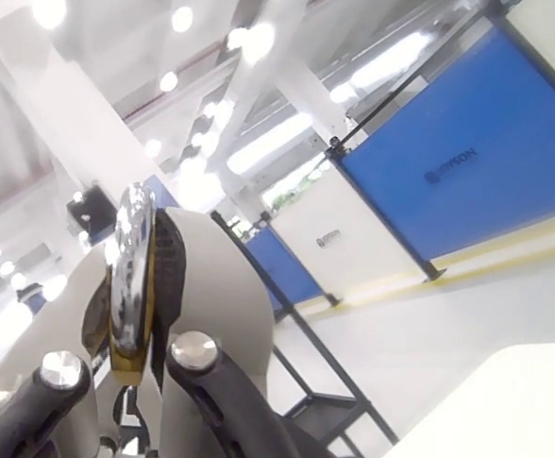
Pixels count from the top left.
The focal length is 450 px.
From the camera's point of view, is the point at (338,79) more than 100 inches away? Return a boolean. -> True
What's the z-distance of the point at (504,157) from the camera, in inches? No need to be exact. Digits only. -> 105
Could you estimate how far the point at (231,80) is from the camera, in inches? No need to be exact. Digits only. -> 198
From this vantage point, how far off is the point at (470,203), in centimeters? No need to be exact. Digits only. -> 300
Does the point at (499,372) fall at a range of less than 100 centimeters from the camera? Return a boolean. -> True
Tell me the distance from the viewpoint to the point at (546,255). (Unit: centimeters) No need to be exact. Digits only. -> 265
